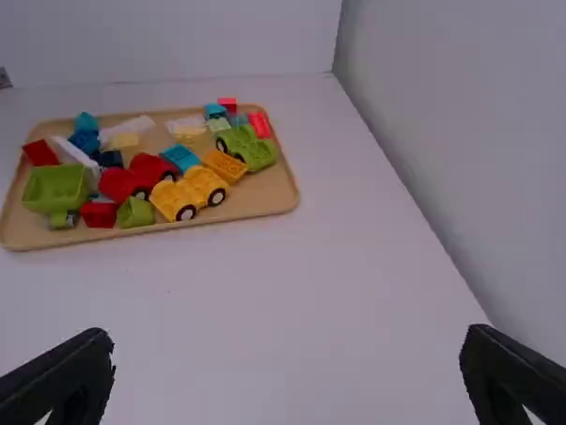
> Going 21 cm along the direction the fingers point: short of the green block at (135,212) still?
Yep
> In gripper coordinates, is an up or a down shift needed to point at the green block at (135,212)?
Down
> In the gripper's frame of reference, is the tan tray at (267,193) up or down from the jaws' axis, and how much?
Down: 13.3 cm
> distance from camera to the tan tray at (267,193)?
Approximately 52.7 cm
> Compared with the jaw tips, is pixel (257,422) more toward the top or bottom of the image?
Bottom
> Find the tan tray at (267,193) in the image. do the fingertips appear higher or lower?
Lower
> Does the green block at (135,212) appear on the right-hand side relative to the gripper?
Nope
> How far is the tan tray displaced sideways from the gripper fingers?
Left: 2.9 cm
